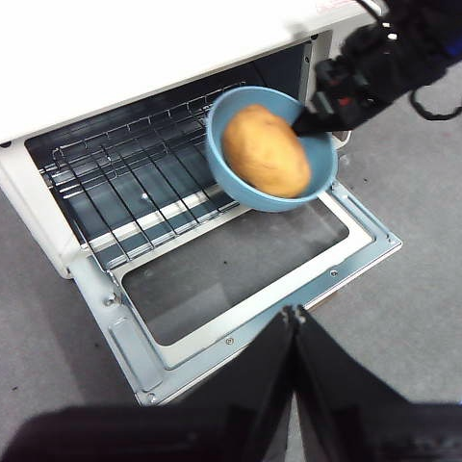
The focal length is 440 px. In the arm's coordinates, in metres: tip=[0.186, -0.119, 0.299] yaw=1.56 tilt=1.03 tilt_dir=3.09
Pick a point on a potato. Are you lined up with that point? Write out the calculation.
Potato: at (263, 149)
Where the gripper would land, going straight down: below the image
Error right in the image ≈ -0.019 m
Error up in the image ≈ 0.245 m
Image right, in the arm's axes = (cos(yaw), sin(yaw)) = (cos(1.56), sin(1.56)) = (0.011, 1.000)
Image up, in the arm's axes = (-sin(yaw), cos(yaw)) = (-1.000, 0.011)
Move = error right × image right + error up × image up = -0.019 × (0.011, 1.000) + 0.245 × (-1.000, 0.011) = (-0.245, -0.016) m
Target = tip + move = (0.186, -0.119) + (-0.245, -0.016) = (-0.059, -0.135) m
Length of the move = √((-0.245)² + (-0.016)²) = 0.246 m
Lined up (within 0.02 m)? 0.246 ≥ 0.02, so no
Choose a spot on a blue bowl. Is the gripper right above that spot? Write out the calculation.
Blue bowl: at (320, 153)
Where the gripper would land, going straight down: below the image
Error right in the image ≈ 0.038 m
Error up in the image ≈ 0.275 m
Image right, in the arm's axes = (cos(yaw), sin(yaw)) = (cos(1.56), sin(1.56)) = (0.011, 1.000)
Image up, in the arm's axes = (-sin(yaw), cos(yaw)) = (-1.000, 0.011)
Move = error right × image right + error up × image up = 0.038 × (0.011, 1.000) + 0.275 × (-1.000, 0.011) = (-0.275, 0.041) m
Target = tip + move = (0.186, -0.119) + (-0.275, 0.041) = (-0.089, -0.078) m
Length of the move = √((-0.275)² + 0.041²) = 0.278 m
Lined up (within 0.02 m)? 0.278 ≥ 0.02, so no
